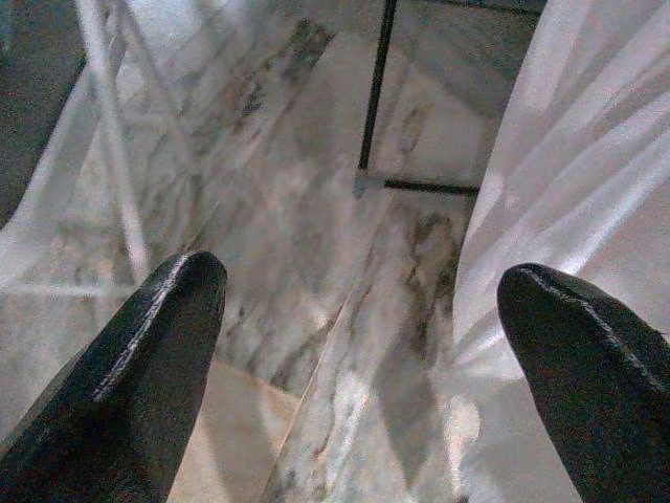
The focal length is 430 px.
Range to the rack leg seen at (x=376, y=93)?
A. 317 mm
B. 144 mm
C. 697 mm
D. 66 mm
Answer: C.
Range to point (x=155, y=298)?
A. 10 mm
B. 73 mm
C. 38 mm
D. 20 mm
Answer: B.
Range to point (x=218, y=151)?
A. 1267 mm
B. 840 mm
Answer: B.
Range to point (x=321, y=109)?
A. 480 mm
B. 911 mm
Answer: B.
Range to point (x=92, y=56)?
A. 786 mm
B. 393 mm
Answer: B.
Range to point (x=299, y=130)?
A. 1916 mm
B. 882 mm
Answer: B.
